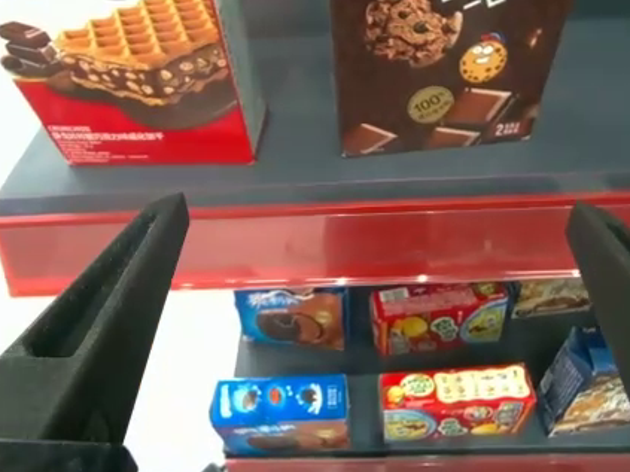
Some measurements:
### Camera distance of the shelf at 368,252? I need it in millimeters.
212 mm

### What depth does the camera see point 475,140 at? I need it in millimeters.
209 mm

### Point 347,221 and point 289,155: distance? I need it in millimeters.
45 mm

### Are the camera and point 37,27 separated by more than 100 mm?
Yes

